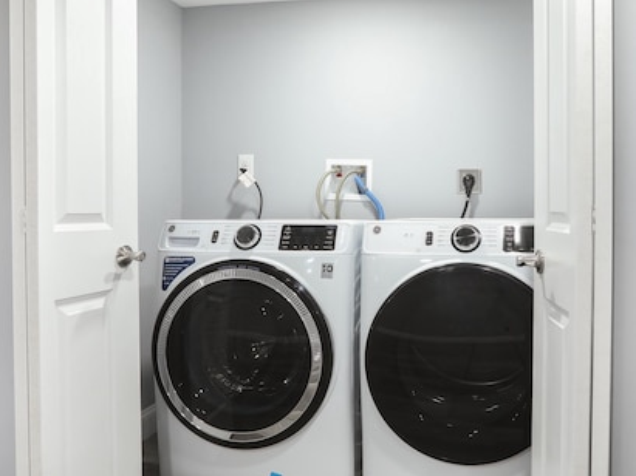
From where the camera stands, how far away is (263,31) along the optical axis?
9.48 feet

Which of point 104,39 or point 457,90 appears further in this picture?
point 457,90

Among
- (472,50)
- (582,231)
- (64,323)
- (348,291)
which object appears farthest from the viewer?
(472,50)

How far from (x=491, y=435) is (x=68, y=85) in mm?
1507

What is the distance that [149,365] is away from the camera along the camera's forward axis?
270 centimetres

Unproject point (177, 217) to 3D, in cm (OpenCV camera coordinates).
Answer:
(-67, -10, 296)

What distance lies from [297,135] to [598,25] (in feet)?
5.66

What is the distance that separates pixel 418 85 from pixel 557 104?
140 centimetres

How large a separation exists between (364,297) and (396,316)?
0.42 ft

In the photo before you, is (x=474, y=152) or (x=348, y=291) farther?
(x=474, y=152)

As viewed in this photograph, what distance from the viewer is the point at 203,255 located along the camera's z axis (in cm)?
206

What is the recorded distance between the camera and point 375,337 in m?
1.92

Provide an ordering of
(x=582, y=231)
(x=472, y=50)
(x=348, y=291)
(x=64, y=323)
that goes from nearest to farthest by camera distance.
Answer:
(x=582, y=231) → (x=64, y=323) → (x=348, y=291) → (x=472, y=50)

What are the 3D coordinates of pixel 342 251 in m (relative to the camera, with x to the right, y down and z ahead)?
(0.08, 0.04, 1.97)

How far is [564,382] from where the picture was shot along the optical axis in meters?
1.33

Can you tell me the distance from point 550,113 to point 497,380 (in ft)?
2.68

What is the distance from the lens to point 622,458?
1.38 m

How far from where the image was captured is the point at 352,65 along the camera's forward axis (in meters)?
2.80

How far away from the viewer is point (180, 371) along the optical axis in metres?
2.04

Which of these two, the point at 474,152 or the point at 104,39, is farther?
the point at 474,152

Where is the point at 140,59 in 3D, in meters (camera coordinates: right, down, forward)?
(-0.74, -0.74, 2.58)

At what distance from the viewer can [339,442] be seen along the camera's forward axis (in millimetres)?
1957

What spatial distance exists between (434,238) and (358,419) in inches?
26.1
